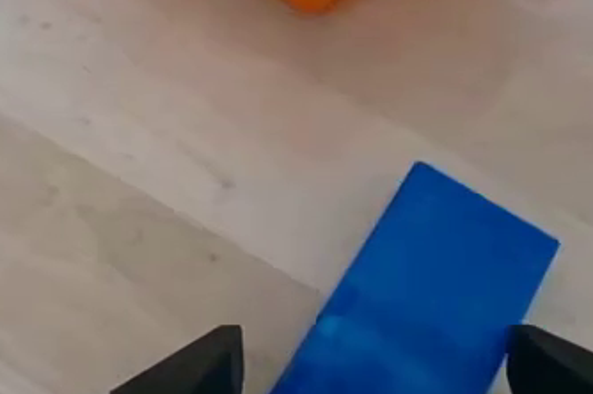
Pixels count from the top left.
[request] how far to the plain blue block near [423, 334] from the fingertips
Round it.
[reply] ~1 cm
